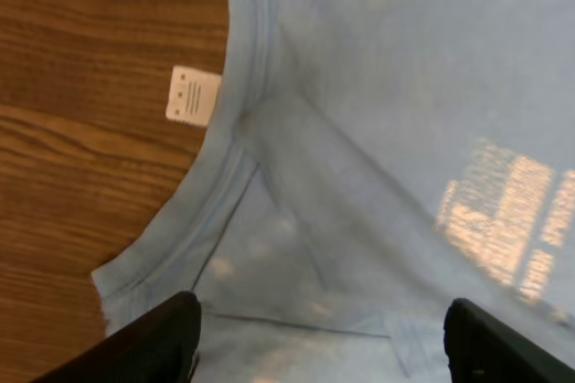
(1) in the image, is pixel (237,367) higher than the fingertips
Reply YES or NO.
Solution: NO.
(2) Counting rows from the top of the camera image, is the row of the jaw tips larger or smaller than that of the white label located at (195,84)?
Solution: Larger.
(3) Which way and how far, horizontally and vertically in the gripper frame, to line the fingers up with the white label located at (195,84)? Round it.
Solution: 0.06 meters to the left / 0.04 meters up.
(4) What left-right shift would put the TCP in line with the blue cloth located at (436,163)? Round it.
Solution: 0.06 meters to the right.
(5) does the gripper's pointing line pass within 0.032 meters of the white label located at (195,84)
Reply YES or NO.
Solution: NO.
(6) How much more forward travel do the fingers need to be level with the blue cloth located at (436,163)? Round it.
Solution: 0.11 meters.
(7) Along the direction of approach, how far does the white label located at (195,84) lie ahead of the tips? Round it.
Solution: 0.11 meters.
